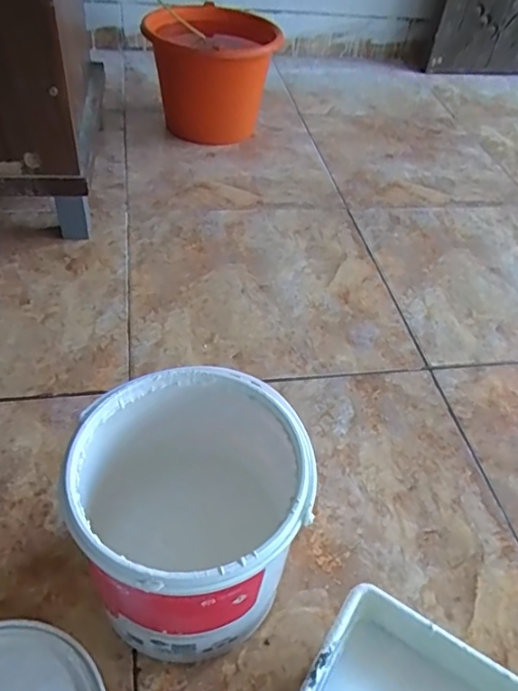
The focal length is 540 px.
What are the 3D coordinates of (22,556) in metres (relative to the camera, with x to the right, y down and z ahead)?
(-0.228, 0.203, 0.518)

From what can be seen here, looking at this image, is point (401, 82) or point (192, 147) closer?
point (192, 147)

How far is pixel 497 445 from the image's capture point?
66.0cm

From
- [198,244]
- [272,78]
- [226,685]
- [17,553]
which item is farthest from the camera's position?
[272,78]

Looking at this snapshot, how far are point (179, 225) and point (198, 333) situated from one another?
0.878 ft

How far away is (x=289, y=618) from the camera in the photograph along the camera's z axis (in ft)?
1.64

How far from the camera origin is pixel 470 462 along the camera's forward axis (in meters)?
0.64

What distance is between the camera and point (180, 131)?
45.16 inches

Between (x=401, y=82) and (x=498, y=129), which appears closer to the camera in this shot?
(x=498, y=129)

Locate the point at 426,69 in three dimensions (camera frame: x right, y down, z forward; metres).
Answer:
(0.478, -0.787, 1.550)

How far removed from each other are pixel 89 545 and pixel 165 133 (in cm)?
101.2

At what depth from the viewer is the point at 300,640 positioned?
488 millimetres

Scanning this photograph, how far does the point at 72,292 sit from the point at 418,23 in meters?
1.37

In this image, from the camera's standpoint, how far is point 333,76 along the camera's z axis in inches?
59.54

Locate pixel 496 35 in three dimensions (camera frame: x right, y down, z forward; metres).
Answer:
(0.667, -0.870, 1.524)

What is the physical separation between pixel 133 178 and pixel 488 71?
1.19 metres

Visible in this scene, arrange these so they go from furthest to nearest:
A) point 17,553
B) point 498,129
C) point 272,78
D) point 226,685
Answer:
1. point 272,78
2. point 498,129
3. point 17,553
4. point 226,685

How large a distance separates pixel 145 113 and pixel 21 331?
0.72 metres

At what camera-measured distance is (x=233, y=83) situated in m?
1.05

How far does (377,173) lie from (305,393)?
2.016 ft

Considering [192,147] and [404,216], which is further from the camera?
[192,147]

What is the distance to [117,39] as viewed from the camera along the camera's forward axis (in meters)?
1.47

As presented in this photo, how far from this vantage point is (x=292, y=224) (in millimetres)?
960
